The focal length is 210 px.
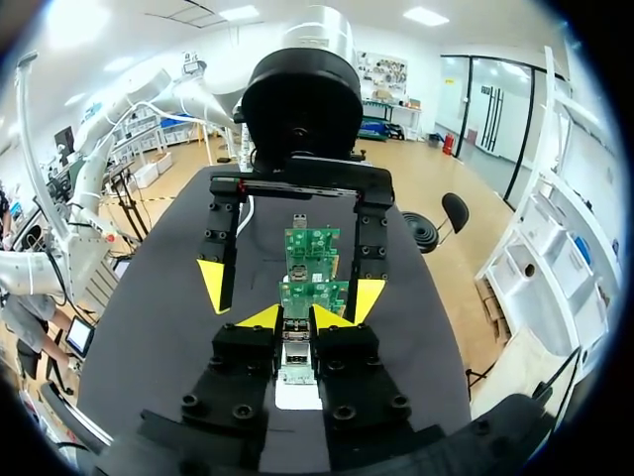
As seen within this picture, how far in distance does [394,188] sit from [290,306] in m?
2.144

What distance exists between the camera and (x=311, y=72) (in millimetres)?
74

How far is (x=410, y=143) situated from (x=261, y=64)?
4240mm

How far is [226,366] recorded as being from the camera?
0.064 metres

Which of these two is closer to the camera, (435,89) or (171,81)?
(171,81)

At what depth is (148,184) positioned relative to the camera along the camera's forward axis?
2386 mm

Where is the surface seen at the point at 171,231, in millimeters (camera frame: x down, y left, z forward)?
(1, 343, 467)

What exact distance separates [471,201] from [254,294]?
2673mm

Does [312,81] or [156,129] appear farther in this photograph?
[156,129]

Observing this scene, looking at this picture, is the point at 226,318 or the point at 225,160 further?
the point at 225,160

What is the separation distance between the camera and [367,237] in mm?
135

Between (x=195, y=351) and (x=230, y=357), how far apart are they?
263 millimetres

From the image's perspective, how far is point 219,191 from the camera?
0.144 metres

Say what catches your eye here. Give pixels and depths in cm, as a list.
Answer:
- cards (313, 244): 25.5 cm
- module (297, 349): 12.4 cm

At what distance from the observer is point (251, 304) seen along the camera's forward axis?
0.325 meters

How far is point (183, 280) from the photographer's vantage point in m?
0.356

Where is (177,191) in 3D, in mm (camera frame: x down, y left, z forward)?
(-475, 1517, 2165)

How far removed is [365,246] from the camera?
0.133m
